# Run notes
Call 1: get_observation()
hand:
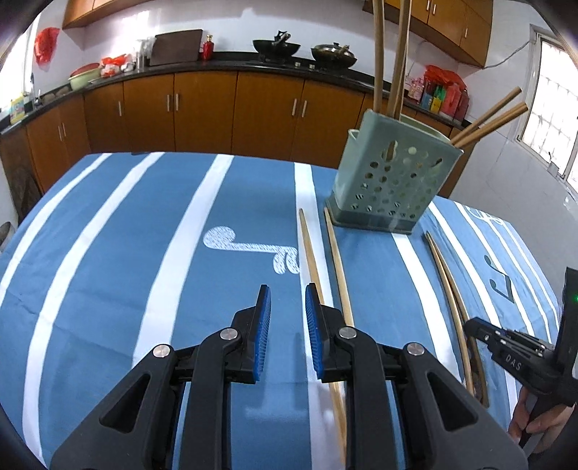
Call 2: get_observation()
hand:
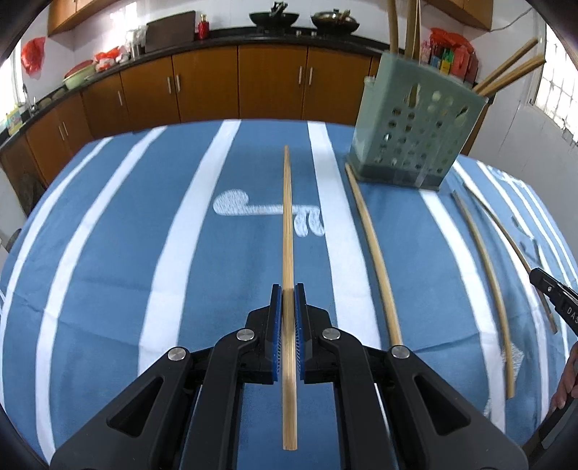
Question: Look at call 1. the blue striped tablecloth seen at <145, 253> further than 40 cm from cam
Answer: No.

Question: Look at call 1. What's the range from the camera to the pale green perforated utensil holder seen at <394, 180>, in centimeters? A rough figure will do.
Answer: 23

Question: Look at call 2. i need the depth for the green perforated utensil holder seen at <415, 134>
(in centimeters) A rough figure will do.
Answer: 18

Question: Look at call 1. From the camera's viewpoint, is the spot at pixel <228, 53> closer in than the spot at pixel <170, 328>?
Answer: No.

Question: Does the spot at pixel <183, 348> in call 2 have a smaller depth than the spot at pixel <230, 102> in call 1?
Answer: Yes.

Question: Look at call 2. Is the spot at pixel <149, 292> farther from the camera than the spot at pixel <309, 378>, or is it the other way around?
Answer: spot at pixel <149, 292>

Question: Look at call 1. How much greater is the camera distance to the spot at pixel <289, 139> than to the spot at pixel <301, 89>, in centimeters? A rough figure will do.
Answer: 22

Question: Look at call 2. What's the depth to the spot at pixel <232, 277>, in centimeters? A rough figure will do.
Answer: 15

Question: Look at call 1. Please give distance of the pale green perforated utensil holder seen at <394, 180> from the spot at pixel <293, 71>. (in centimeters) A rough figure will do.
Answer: 114

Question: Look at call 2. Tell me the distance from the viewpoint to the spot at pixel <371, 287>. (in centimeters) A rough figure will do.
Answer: 15

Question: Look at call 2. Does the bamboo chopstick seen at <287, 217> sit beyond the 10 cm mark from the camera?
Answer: Yes.

